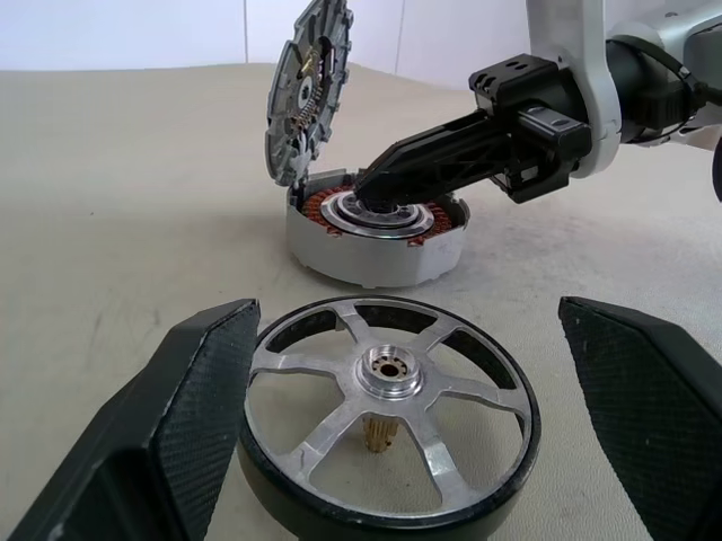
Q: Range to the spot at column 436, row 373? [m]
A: 0.127 meters
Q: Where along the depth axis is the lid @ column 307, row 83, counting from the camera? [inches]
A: 8.0 inches
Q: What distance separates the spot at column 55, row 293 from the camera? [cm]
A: 18.9 centimeters
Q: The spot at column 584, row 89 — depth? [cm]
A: 18.1 centimeters
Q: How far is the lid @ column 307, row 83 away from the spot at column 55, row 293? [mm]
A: 146 millimeters
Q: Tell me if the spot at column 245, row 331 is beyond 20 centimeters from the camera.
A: Nope
